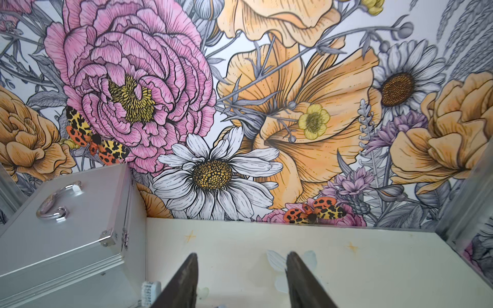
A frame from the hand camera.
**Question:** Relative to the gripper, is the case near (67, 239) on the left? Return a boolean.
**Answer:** True

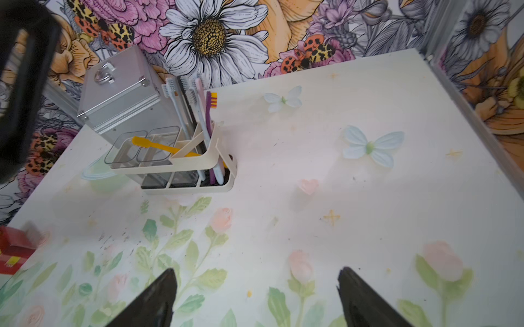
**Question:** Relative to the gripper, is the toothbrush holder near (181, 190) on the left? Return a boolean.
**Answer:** True

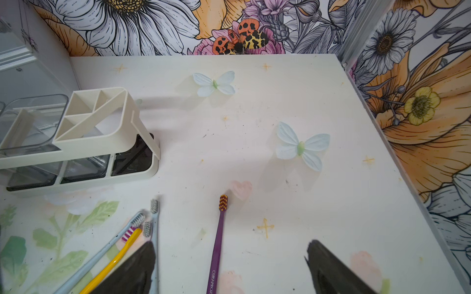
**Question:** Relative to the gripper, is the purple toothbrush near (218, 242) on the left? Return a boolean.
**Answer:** True

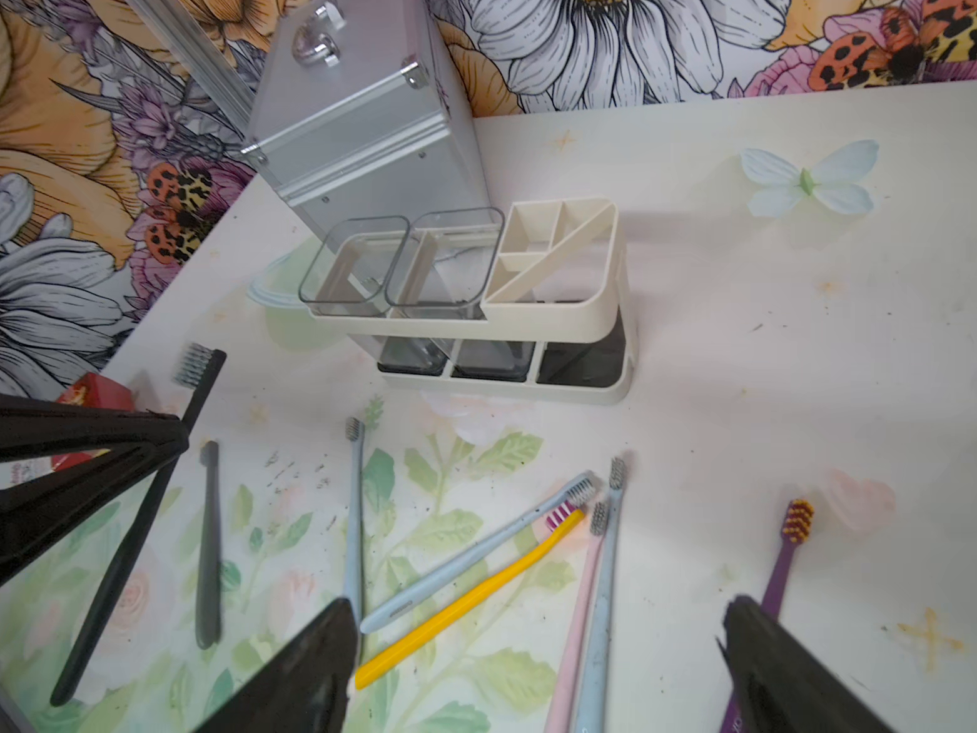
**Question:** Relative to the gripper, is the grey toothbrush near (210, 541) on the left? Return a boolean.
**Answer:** True

